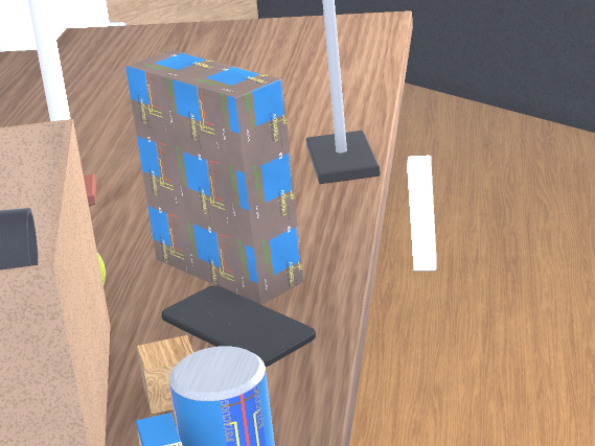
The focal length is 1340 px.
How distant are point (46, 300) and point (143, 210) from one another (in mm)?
598

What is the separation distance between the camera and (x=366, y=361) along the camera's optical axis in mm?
2912

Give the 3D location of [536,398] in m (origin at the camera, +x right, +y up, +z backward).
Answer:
(0.489, -0.359, -2.724)

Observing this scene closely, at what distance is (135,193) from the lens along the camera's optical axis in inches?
63.45

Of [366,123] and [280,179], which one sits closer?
[280,179]

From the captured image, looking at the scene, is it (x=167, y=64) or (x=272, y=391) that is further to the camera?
(x=167, y=64)

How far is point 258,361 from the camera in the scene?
1028mm

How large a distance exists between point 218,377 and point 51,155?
1.088 ft

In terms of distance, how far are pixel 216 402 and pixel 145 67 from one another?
1.513 feet

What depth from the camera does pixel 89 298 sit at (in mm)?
1170

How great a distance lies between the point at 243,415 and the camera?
3.301 ft

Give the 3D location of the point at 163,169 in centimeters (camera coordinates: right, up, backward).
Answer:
(-13.7, 5.4, -137.1)

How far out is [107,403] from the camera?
1199 millimetres

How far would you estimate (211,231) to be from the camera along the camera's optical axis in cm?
134.9

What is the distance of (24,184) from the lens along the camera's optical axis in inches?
49.09

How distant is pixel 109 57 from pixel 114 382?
0.961 meters
